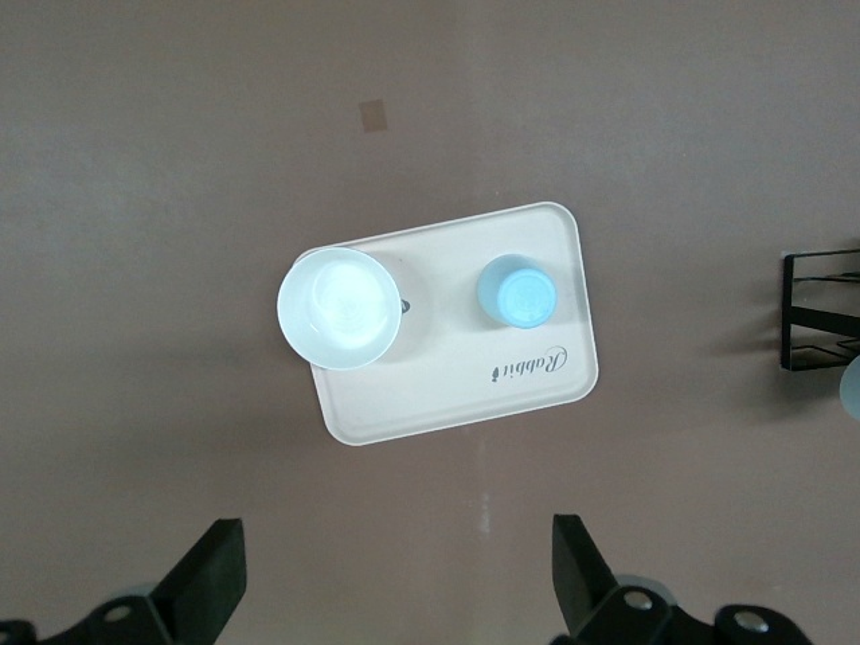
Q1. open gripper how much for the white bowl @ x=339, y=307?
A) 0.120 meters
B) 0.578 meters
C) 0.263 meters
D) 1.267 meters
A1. A) 0.120 meters

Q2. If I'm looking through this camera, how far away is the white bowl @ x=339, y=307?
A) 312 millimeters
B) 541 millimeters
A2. B) 541 millimeters

